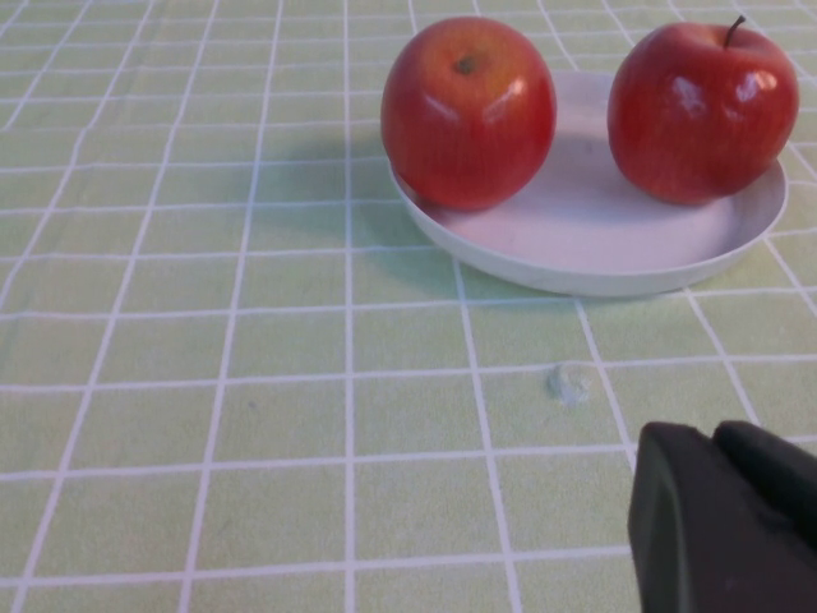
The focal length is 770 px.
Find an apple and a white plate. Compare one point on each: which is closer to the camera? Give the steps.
Apple: at (469, 96), depth ≈ 31.7 cm
White plate: at (580, 233), depth ≈ 35.7 cm
Depths: 31.7 < 35.7
Answer: apple
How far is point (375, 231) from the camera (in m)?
0.36
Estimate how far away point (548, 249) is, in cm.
34.8
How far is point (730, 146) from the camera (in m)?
0.33
